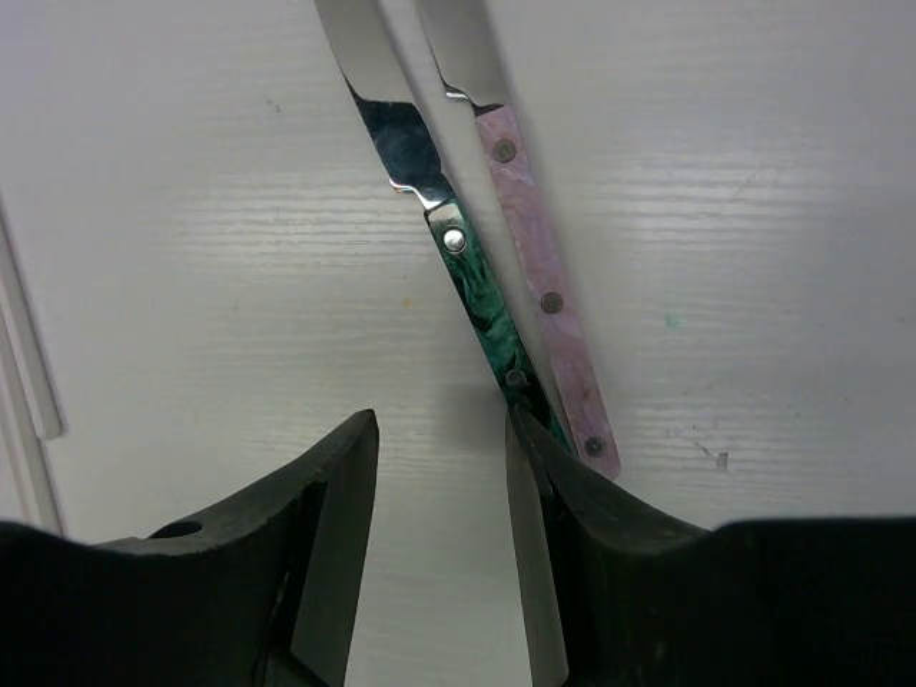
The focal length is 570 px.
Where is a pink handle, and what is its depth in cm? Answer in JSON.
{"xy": [497, 128], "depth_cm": 16.6}
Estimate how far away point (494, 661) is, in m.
0.202
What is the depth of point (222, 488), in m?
0.210
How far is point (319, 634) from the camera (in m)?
0.085
